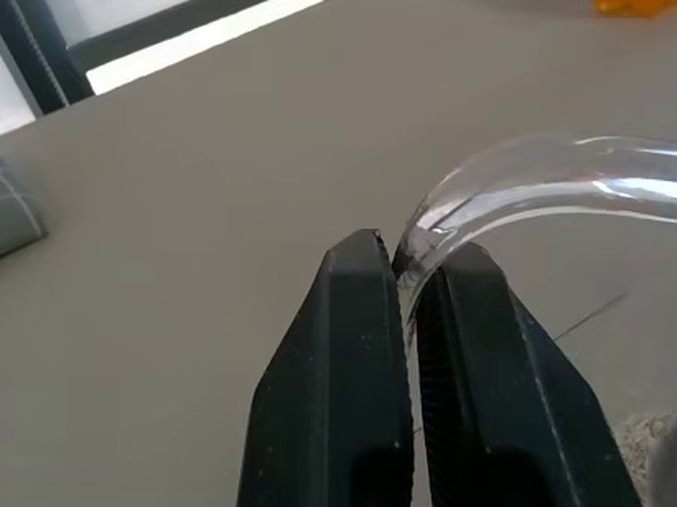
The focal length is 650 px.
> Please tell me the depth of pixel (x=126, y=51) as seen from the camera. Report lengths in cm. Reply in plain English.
In camera coordinates, pixel (x=126, y=51) has a depth of 61.0cm.
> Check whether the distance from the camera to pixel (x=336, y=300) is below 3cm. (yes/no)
No
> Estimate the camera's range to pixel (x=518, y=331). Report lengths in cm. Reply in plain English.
Measured from the camera, pixel (x=518, y=331) is 7.3cm away.
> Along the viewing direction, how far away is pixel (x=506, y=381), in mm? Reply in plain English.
Pixel (x=506, y=381) lies at roughly 67mm from the camera.
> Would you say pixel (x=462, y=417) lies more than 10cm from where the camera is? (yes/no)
No
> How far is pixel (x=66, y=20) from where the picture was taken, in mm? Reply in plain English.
Pixel (x=66, y=20) appears at a camera distance of 594mm.
